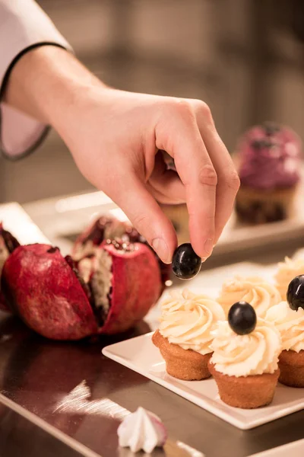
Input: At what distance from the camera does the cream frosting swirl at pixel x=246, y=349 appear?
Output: Approximately 836 mm.
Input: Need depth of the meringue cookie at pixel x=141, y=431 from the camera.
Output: 778 mm from the camera.
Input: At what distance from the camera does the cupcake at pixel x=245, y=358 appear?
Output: It's about 838 mm away.
